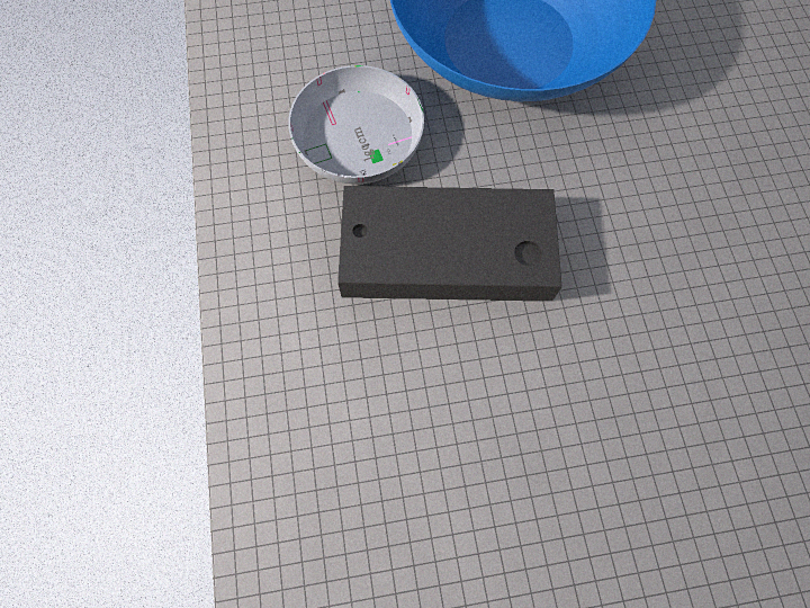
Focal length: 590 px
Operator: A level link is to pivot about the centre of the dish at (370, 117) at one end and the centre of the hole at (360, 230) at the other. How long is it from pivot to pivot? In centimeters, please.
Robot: 9.4
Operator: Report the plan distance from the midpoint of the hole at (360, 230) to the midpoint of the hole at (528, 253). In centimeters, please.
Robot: 11.3
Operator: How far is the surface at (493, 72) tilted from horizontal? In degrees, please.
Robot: 0
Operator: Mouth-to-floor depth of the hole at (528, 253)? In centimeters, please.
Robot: 0.4
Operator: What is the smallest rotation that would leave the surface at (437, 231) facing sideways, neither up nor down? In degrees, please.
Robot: 90
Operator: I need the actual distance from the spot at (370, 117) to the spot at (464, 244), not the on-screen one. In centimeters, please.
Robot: 13.9
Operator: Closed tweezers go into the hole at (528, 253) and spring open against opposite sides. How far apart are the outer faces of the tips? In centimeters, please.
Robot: 1.8
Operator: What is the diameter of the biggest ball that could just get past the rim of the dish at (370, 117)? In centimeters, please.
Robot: 9.7
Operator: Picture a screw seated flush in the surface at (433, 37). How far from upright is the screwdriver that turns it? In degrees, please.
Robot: 38
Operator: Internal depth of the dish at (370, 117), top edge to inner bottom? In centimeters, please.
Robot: 1.9
